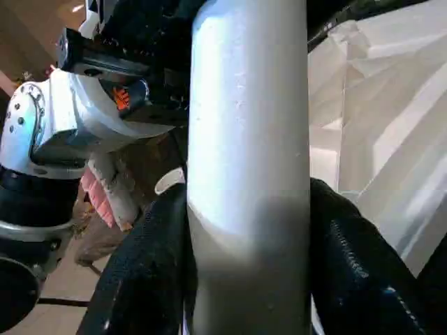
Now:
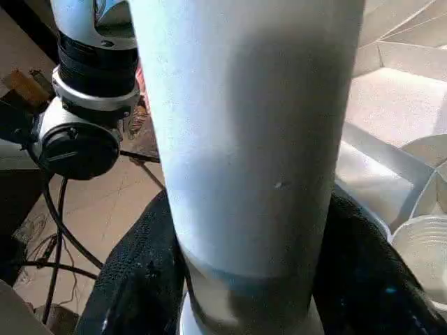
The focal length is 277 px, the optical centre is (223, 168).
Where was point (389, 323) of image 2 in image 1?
on the gripper
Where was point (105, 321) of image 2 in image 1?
on the gripper
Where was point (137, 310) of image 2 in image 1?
on the gripper
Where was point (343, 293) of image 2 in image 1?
on the gripper
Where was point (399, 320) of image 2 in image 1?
on the gripper
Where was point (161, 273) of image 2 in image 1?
on the gripper
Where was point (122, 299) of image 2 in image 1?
on the gripper
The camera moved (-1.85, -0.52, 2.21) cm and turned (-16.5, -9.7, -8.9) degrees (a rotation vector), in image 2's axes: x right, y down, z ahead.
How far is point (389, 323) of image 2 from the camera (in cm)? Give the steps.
In image 1: it moves with the camera, so can't triangulate
Depth ≈ 5.5 cm
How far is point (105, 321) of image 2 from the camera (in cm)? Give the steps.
In image 1: it moves with the camera, so can't triangulate
Depth ≈ 5.1 cm
